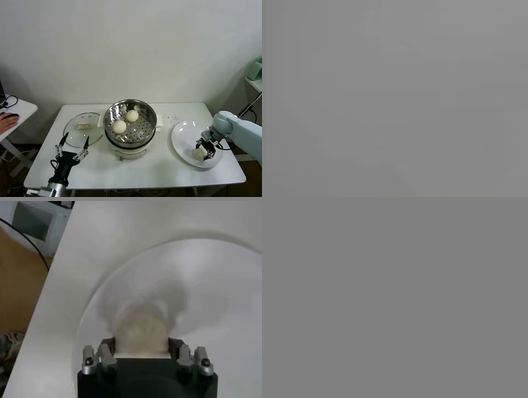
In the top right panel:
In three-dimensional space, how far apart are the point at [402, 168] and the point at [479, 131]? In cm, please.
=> 17.3 cm
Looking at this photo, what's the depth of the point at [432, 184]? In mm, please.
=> 662 mm
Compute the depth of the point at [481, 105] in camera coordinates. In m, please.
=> 0.670 m
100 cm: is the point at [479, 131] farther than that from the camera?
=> No
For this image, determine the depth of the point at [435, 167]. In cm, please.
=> 66.5 cm
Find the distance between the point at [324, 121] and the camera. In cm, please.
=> 69.3 cm
